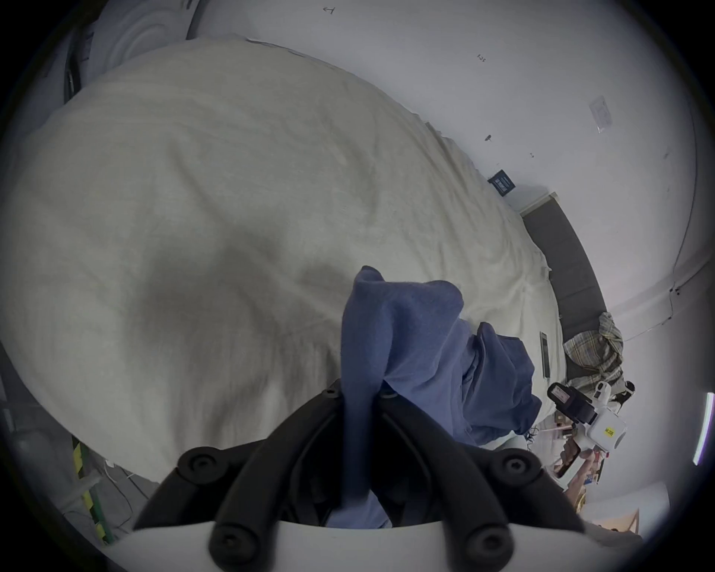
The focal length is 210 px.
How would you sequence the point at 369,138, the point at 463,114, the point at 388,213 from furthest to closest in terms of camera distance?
the point at 463,114 > the point at 369,138 > the point at 388,213

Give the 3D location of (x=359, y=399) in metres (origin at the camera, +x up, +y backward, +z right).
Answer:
(-0.051, -0.088, 0.001)

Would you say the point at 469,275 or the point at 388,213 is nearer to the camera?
the point at 388,213

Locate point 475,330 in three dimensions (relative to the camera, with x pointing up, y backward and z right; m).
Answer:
(-0.070, -0.300, 0.186)

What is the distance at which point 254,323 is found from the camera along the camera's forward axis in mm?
146

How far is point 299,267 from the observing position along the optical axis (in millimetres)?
181

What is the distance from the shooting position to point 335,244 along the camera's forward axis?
0.210 m

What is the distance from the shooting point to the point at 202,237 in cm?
14.1

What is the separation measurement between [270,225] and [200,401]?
15.6 cm

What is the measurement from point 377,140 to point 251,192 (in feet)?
0.988

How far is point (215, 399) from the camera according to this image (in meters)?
0.112

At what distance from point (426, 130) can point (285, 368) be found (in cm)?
87.5

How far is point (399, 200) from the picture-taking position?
300mm

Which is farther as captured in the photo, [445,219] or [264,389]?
[445,219]

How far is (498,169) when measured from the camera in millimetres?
933

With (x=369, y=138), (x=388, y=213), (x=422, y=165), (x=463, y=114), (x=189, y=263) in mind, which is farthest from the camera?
(x=463, y=114)

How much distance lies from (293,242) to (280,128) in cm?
18.7

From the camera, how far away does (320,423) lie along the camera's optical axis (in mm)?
67

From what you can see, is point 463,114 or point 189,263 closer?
point 189,263

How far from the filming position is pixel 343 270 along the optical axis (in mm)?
204

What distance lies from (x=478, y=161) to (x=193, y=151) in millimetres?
1272

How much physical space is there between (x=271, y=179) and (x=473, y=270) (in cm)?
36.3

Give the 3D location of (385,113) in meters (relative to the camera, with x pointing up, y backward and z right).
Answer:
(0.504, -0.478, 0.081)
